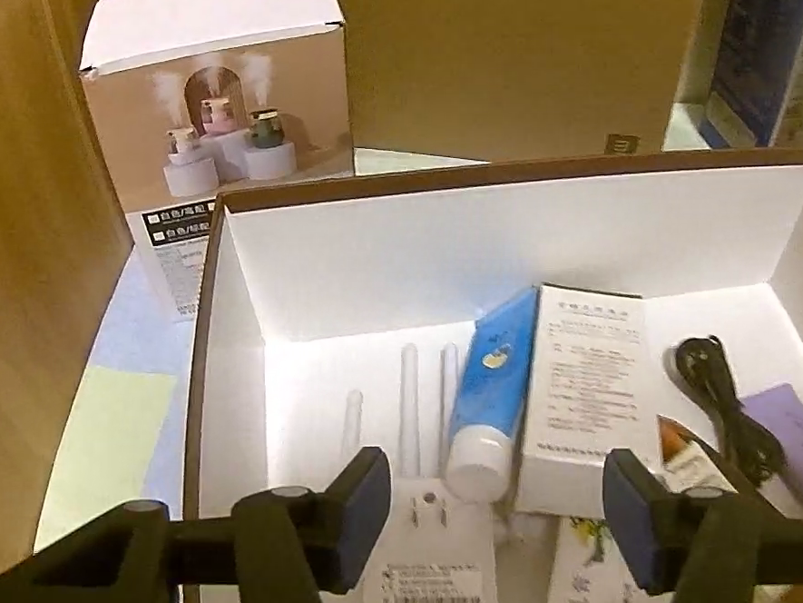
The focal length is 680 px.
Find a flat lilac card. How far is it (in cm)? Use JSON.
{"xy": [798, 439], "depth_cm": 34.9}
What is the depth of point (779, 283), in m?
0.43
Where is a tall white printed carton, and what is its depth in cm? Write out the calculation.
Pixel: (584, 398)
Opposite edges: (527, 398), (656, 413)
Span in the image = √((656 - 527)² + (413 - 398)²) = 130 px
Real span ≈ 5.9 cm
Distance from the camera = focal length · real span / span in the image = 680 · 5.9 / 130 = 30.9 cm
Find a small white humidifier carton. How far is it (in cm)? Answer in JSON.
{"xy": [218, 121], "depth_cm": 30.4}
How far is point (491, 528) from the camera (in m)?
0.29
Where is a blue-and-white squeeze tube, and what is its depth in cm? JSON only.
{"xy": [485, 398], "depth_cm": 31.9}
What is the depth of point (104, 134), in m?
0.28
